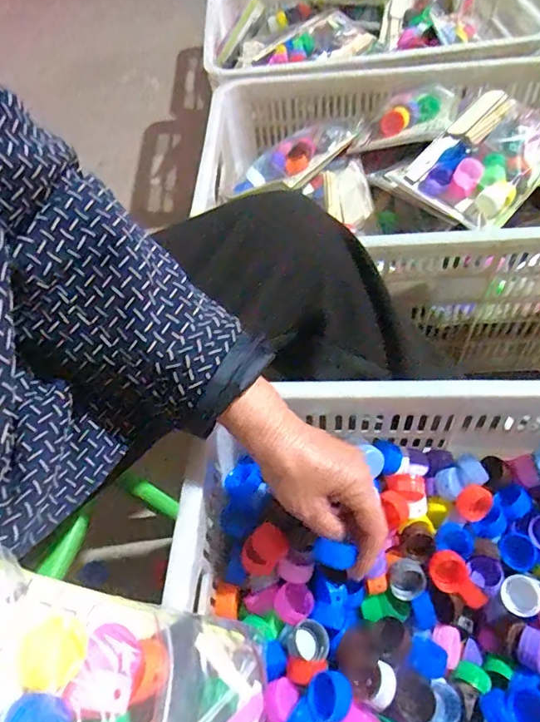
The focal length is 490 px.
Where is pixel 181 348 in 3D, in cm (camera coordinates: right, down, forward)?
(-6.0, -0.8, 33.1)

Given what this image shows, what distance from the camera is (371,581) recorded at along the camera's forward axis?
0.44 m

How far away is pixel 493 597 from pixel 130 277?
40.7 centimetres

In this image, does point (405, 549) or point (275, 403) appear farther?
point (405, 549)

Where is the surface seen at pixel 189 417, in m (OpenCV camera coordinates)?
(-0.058, 0.040, 0.353)

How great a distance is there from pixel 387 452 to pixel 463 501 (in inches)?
3.51

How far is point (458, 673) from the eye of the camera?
0.43 metres

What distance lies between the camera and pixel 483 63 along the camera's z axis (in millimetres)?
742

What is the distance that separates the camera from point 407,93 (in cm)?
70.9

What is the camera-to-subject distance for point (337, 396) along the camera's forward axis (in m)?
0.43

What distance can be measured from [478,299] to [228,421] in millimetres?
399

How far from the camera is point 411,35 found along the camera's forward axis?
86.4 cm

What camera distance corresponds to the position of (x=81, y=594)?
30.1cm

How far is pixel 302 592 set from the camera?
1.443ft

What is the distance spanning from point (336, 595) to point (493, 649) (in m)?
0.16

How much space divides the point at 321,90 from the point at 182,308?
2.039ft

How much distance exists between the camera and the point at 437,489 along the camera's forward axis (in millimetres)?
484

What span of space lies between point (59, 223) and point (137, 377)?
0.364ft

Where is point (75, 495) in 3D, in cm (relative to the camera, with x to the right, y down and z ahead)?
(-13.5, 9.3, 34.6)

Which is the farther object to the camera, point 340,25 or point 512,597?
point 340,25

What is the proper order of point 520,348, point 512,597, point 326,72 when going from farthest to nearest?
1. point 326,72
2. point 520,348
3. point 512,597

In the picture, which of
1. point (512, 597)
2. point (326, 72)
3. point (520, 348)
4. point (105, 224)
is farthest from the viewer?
point (326, 72)
